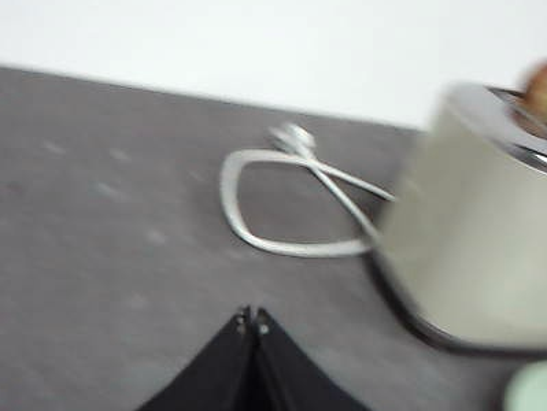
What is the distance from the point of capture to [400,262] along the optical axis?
523mm

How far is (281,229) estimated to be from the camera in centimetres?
59.5

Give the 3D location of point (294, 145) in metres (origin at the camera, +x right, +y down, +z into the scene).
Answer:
(0.024, -0.071, 0.734)

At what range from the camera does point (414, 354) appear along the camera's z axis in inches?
19.32

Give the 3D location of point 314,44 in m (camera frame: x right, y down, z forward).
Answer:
(0.056, -0.219, 0.848)

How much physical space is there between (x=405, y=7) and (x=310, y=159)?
0.29 meters

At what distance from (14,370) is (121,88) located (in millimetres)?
473

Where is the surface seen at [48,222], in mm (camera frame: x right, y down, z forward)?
(-184, 14, 503)

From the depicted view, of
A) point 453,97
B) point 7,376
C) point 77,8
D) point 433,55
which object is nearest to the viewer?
point 7,376

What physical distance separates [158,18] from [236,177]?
0.25 meters

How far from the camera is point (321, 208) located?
650 mm

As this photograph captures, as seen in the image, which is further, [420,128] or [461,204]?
[420,128]

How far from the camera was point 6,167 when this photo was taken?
0.55 m

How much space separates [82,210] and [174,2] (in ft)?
1.14

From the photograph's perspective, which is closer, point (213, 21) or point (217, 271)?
point (217, 271)

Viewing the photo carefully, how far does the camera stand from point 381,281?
0.56 metres

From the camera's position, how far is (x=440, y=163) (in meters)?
0.49

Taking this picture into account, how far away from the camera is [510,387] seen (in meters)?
0.49

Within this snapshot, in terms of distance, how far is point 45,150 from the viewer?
598mm

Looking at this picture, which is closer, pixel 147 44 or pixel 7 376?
pixel 7 376

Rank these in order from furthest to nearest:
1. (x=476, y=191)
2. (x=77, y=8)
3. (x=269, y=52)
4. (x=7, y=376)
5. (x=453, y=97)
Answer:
(x=269, y=52) → (x=77, y=8) → (x=453, y=97) → (x=476, y=191) → (x=7, y=376)

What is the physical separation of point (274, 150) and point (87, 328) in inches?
15.14

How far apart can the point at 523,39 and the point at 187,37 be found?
498 mm
